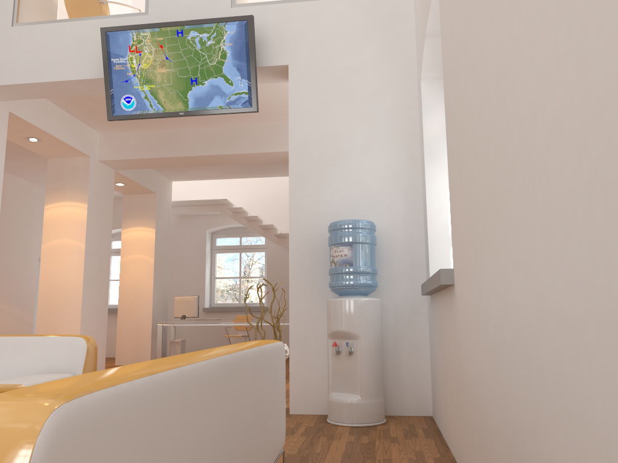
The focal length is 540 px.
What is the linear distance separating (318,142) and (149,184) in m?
5.46

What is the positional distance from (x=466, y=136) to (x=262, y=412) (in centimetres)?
136

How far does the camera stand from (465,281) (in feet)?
7.71

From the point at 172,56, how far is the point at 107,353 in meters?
8.23

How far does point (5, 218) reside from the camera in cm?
949

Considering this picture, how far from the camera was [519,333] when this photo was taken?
1.46 m

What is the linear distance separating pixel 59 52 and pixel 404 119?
10.9 ft

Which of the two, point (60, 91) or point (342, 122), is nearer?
point (342, 122)

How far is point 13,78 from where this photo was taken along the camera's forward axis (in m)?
5.12

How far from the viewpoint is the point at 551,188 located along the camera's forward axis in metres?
1.15

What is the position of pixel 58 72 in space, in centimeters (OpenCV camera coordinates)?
(-237, -150, 506)

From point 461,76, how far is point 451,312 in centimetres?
123

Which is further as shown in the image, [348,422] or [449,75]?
[348,422]

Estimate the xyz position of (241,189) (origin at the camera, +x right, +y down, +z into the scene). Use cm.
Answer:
(-144, -89, 1138)

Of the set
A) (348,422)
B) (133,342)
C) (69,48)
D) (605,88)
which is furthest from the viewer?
(133,342)

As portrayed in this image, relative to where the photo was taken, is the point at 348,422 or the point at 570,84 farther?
the point at 348,422

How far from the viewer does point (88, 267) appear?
7.23 meters

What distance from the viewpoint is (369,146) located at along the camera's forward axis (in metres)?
4.55

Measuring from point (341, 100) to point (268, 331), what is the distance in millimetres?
7026

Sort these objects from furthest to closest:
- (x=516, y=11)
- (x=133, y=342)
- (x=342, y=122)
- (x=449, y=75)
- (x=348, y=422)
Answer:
(x=133, y=342)
(x=342, y=122)
(x=348, y=422)
(x=449, y=75)
(x=516, y=11)

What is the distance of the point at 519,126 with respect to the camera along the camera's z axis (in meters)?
1.39

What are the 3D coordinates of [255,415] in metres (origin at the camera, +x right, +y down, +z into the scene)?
(-0.18, 0.63, 1.83)

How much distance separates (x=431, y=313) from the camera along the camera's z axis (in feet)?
13.1
